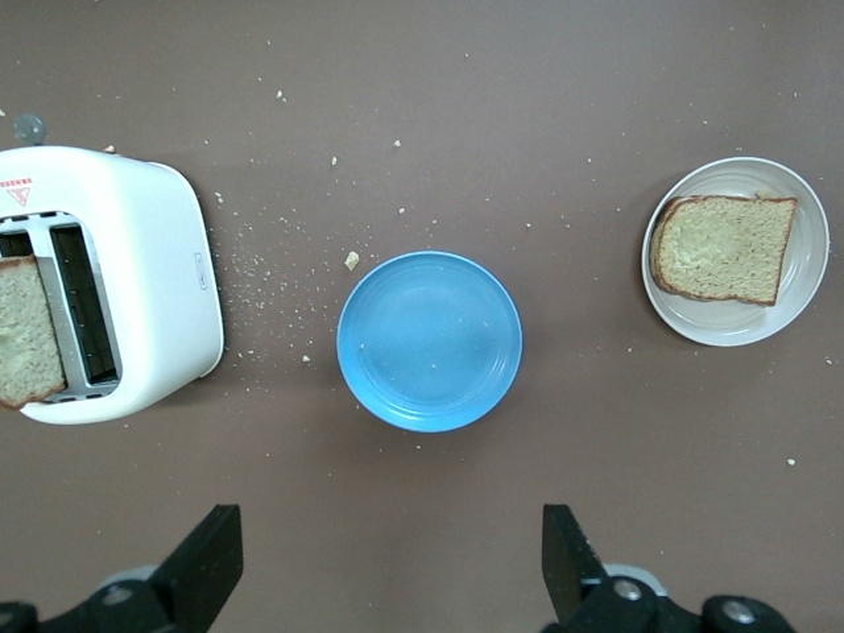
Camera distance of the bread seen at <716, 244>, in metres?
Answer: That's 0.534 m.
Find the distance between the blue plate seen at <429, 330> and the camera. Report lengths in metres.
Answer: I'd say 0.564 m.
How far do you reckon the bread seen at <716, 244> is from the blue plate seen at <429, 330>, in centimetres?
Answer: Around 31.7 cm.
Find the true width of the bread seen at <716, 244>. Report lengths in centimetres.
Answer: Best guess: 14.1 cm.
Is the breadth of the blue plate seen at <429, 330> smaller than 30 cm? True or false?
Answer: true
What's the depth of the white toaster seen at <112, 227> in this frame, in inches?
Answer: It's about 15.4 in away.
